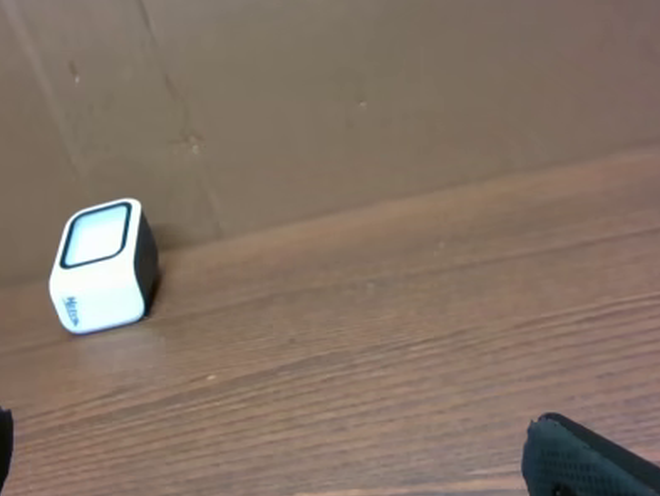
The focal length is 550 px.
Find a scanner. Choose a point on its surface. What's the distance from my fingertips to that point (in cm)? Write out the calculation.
Where the fingertips would meet: at (266, 438), depth ≈ 9.5 cm
Scanner: at (104, 267), depth ≈ 52.6 cm
Forward = object depth - fingertip depth = 52.6 - 9.5 = 43.1 cm
Right of the fingertips ≈ -15.8 cm
Down from the fingertips ≈ -0.8 cm
Total distance = √(forward² + right² + down²) = √(43.1² + (-15.8)² + (-0.8)²) = 45.9 cm
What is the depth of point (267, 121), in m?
0.60
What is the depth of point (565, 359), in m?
0.34
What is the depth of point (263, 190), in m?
0.64
